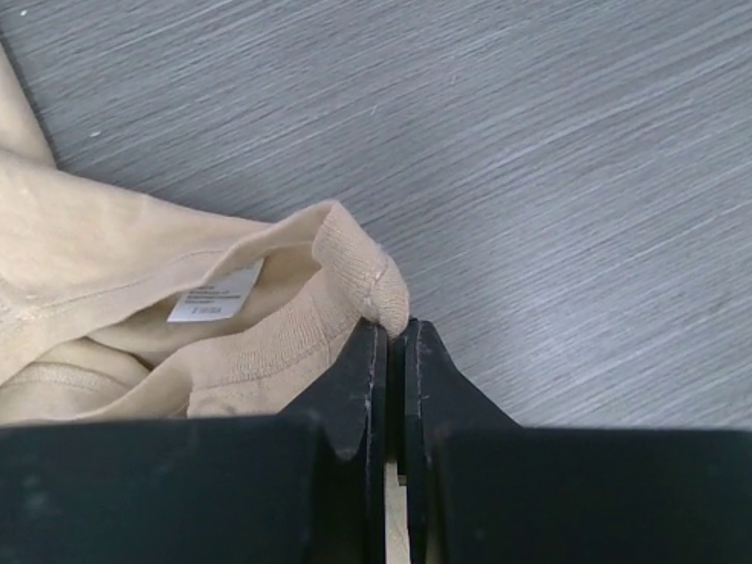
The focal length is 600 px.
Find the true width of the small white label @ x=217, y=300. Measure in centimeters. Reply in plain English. The width across the small white label @ x=217, y=300 works out to 1.5cm.
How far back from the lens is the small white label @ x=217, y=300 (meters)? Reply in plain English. The camera is separated from the small white label @ x=217, y=300 by 0.228m.
